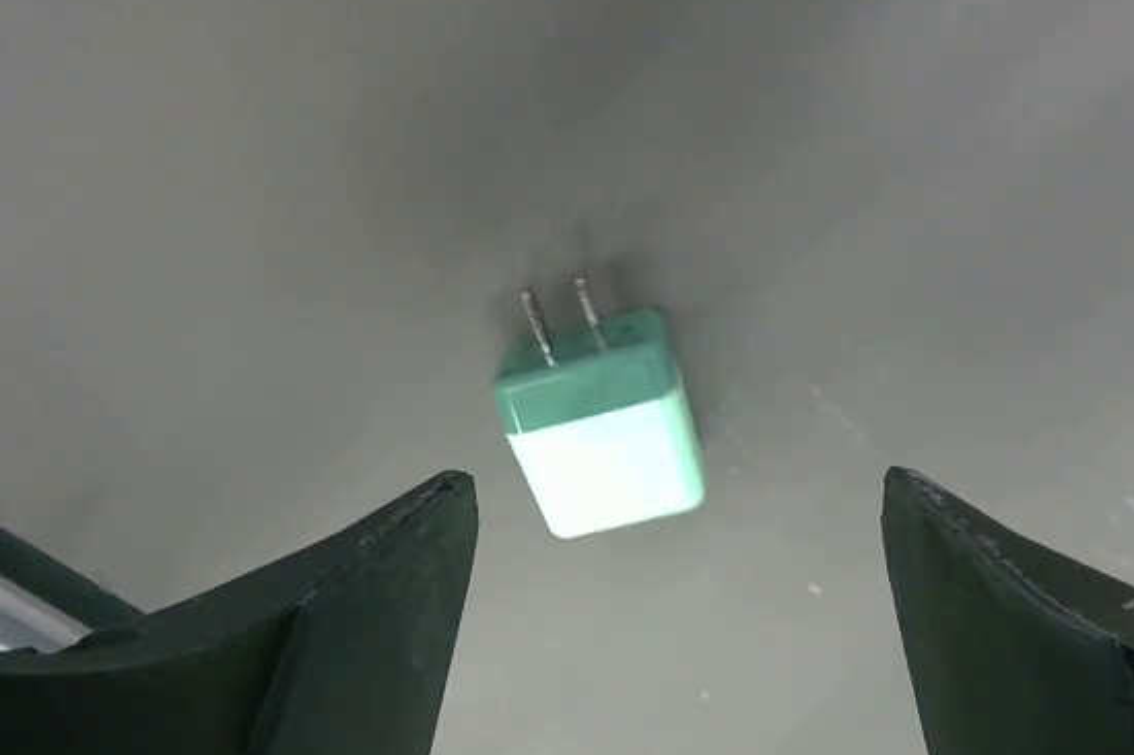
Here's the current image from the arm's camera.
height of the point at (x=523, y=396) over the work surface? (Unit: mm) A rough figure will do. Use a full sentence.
The point at (x=523, y=396) is 25 millimetres above the work surface.
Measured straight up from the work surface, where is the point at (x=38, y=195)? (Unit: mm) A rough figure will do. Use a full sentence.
The point at (x=38, y=195) is 0 millimetres above the work surface.
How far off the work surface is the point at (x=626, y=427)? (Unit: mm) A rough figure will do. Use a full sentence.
The point at (x=626, y=427) is 27 millimetres above the work surface.
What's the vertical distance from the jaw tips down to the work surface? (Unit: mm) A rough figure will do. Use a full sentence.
The tool tip's height over the work surface is 62 millimetres.
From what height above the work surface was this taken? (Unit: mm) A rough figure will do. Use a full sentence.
The lens's height over the work surface is 190 millimetres.
